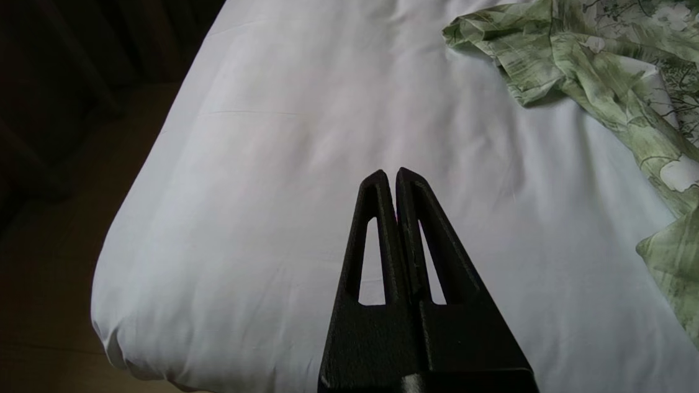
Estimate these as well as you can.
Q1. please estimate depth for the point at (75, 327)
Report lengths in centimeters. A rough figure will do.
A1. Roughly 85 cm from the viewpoint.

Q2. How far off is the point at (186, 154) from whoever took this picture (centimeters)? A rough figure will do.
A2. It's 32 cm away.

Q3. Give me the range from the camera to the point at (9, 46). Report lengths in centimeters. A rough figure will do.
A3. About 86 cm.

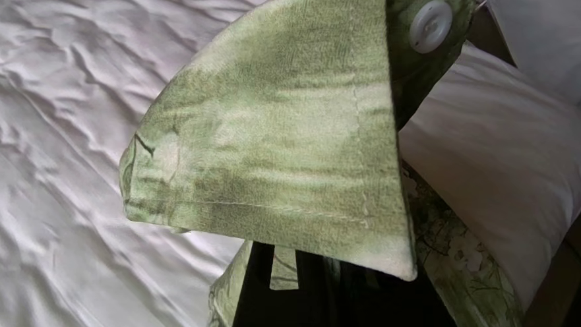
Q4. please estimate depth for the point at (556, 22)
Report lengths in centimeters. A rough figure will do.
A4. Roughly 104 cm from the viewpoint.

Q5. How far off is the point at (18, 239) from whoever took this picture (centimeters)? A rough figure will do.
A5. It's 41 cm away.

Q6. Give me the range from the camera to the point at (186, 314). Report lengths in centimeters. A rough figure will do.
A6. About 40 cm.

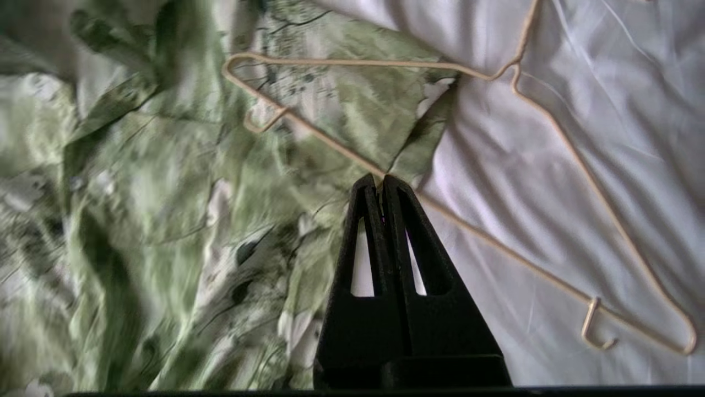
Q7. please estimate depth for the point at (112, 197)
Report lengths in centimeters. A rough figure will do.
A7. Roughly 33 cm from the viewpoint.

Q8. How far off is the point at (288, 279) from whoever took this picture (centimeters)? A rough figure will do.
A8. It's 30 cm away.

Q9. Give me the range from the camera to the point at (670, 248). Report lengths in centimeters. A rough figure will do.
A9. About 25 cm.

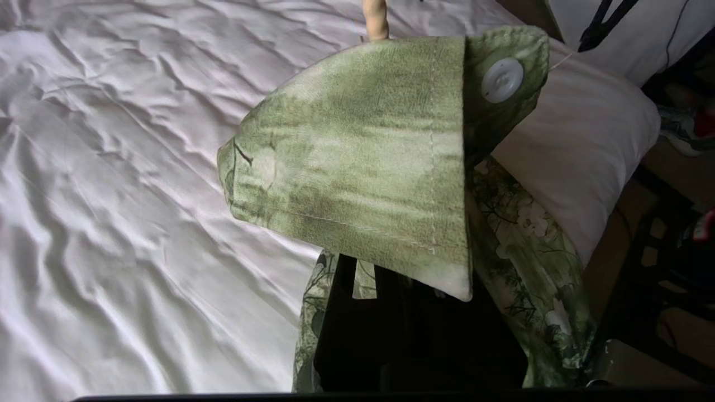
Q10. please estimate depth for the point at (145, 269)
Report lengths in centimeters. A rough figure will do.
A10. Roughly 39 cm from the viewpoint.

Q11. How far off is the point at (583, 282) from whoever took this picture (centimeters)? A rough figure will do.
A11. It's 45 cm away.

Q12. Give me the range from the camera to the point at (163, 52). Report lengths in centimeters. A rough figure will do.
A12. About 50 cm.

